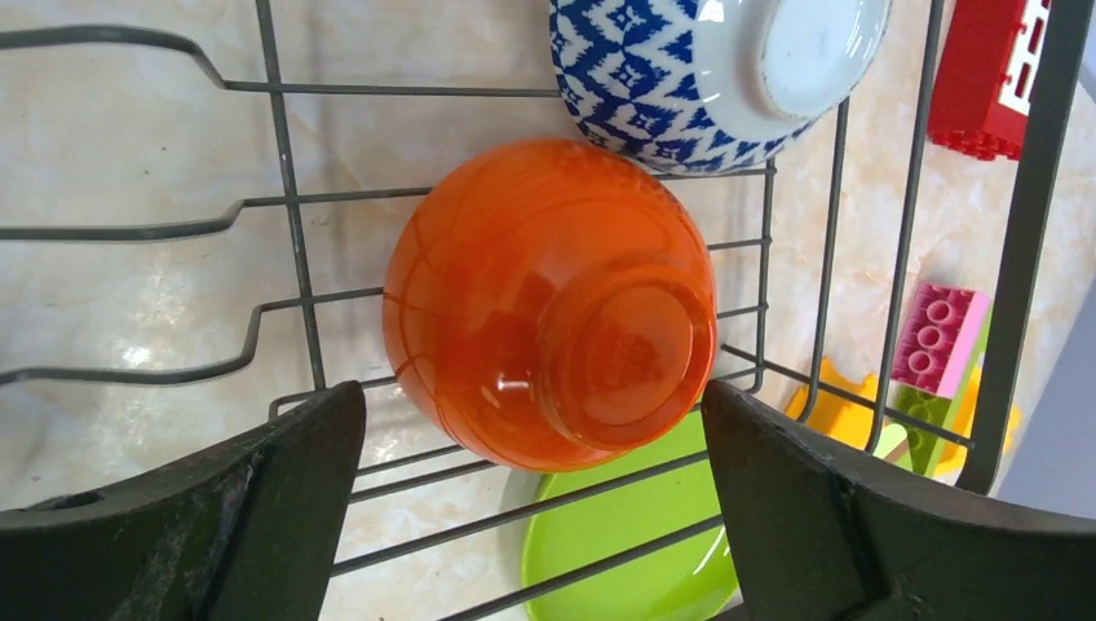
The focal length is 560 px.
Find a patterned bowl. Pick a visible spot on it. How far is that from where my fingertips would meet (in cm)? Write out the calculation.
Where the fingertips would meet: at (533, 391), depth ≈ 14.9 cm
Patterned bowl: at (698, 80), depth ≈ 15.8 cm
Forward = object depth - fingertip depth = 15.8 - 14.9 = 0.9 cm
Right of the fingertips ≈ 4.7 cm
Down from the fingertips ≈ -8.7 cm
Distance = √(forward² + right² + down²) = √(0.9² + 4.7² + (-8.7)²) = 9.9 cm
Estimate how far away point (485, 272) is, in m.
0.137
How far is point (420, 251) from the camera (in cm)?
14.9
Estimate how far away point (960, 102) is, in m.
0.298
